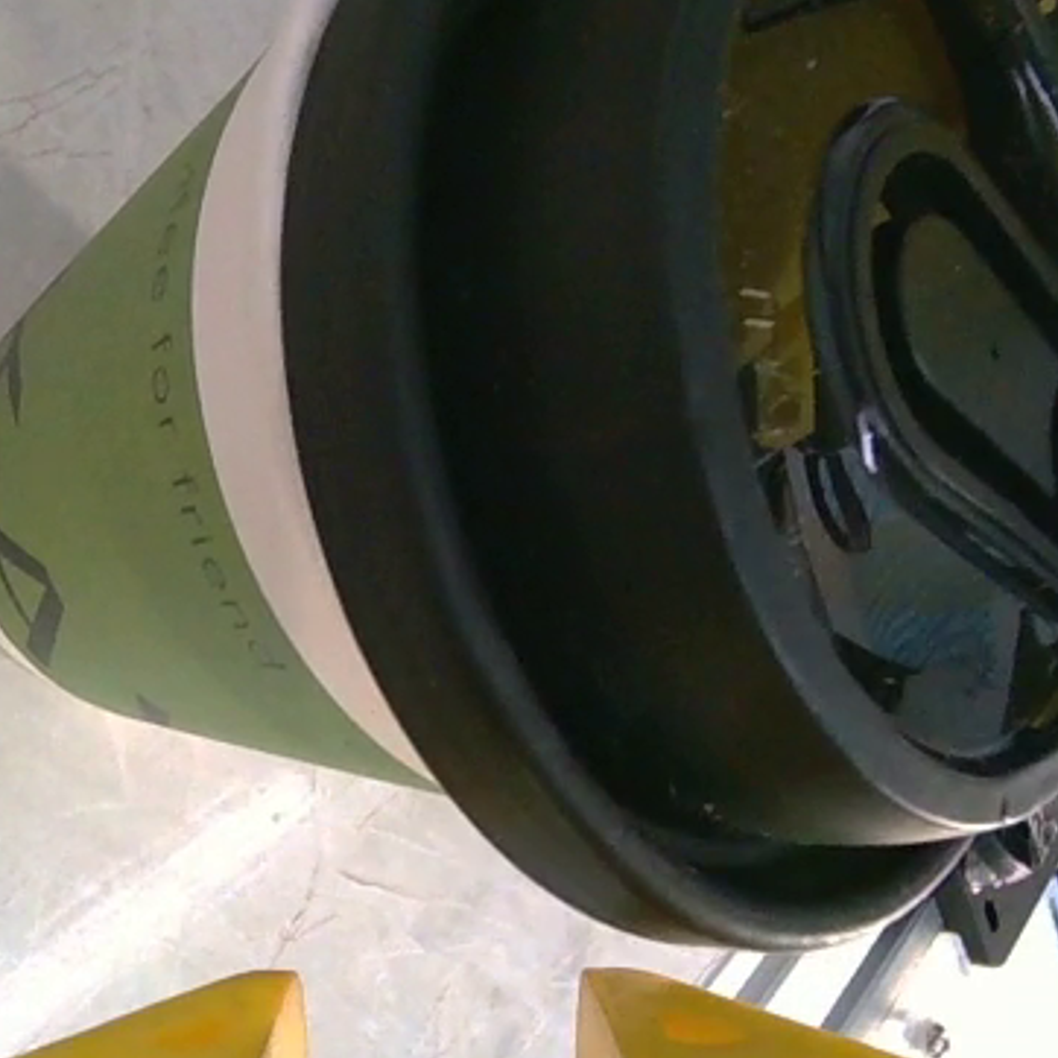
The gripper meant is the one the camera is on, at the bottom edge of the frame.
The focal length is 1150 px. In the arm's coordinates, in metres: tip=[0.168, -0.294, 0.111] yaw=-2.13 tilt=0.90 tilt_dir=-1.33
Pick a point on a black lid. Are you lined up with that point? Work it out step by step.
Black lid: at (691, 206)
Where the gripper would land if it went straight down: (1, 920)
Offset right in the picture: about -0.017 m, ignoring height (the point only appears right of the landing spot because of the viewpoint)
Offset up in the picture: about 0.051 m
Picture right, in the arm's axes = (cos(yaw), sin(yaw)) = (cos(-2.13), sin(-2.13)) = (-0.531, -0.848)
Picture up, in the arm's axes = (-sin(yaw), cos(yaw)) = (0.848, -0.531)
Move = offset right * picture right + offset up * picture up = -0.017 * (-0.531, -0.848) + 0.051 * (0.848, -0.531) = (0.052, -0.013) m
Target = tip + move = (0.168, -0.294) + (0.052, -0.013) = (0.220, -0.307) m
Distance to move = sqrt(0.052^2 + (-0.013)^2) = 0.054 m
Lined up (within 0.02 m)? 0.054 >= 0.02, so no
